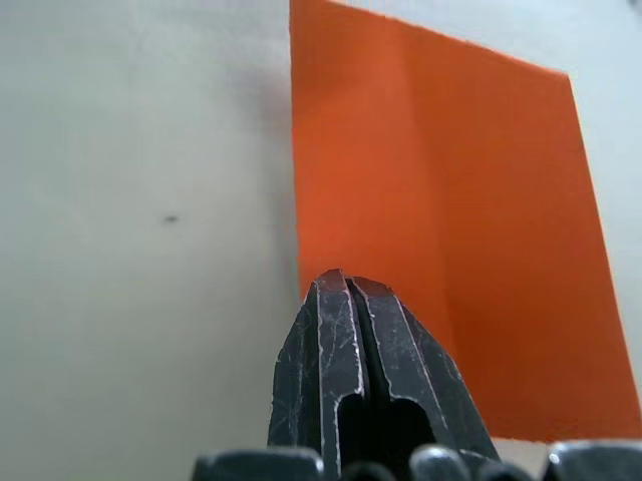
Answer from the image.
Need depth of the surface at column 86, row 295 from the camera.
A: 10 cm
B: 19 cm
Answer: A
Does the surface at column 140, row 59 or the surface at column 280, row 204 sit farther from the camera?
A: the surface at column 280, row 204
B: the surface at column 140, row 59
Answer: B
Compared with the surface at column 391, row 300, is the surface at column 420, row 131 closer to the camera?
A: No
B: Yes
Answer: A
